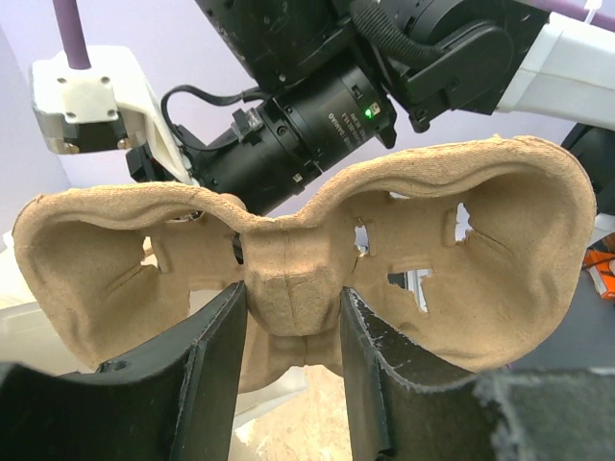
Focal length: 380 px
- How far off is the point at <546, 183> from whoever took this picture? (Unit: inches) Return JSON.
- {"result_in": 4.9}
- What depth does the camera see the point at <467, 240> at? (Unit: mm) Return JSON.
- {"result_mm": 166}
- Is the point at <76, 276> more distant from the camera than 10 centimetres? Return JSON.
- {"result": true}
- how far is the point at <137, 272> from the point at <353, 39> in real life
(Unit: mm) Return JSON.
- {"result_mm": 159}
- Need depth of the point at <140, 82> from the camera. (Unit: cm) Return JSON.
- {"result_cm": 16.6}
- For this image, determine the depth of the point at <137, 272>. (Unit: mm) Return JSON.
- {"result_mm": 175}
